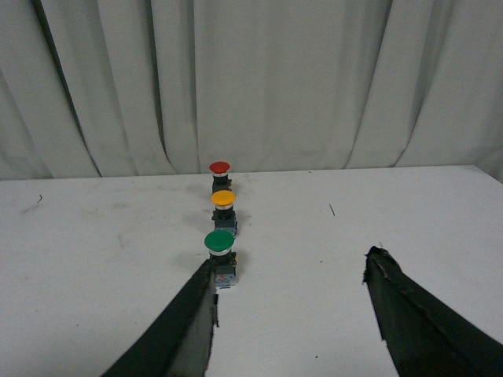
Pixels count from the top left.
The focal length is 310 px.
Q: would 14 centimeters of forward travel leave the gripper short of the green button at pixel (218, 241)
A: yes
Q: How far apart are the fingertips and the yellow button at pixel (223, 199)?
A: 38.9 centimeters
Q: to reach the green button at pixel (218, 241) do the jaws go right?
A: no
